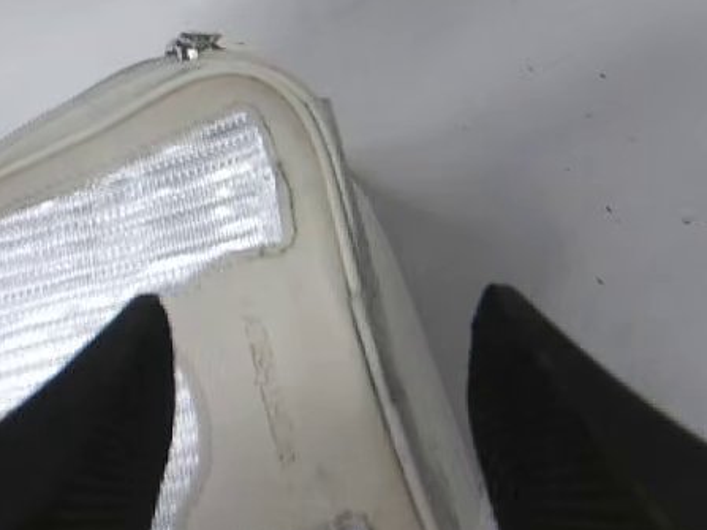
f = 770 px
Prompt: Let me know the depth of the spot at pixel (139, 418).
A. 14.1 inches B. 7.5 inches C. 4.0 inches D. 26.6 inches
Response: C.

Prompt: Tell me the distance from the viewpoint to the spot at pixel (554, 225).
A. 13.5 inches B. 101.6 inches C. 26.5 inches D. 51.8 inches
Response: A.

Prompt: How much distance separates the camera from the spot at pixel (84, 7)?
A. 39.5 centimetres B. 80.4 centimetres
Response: A.

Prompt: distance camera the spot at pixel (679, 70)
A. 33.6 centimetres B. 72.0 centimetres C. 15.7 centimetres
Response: A.

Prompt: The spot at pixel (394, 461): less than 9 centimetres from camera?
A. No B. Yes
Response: A.

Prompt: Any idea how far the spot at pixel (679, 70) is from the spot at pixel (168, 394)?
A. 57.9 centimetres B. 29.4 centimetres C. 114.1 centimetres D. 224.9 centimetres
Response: B.

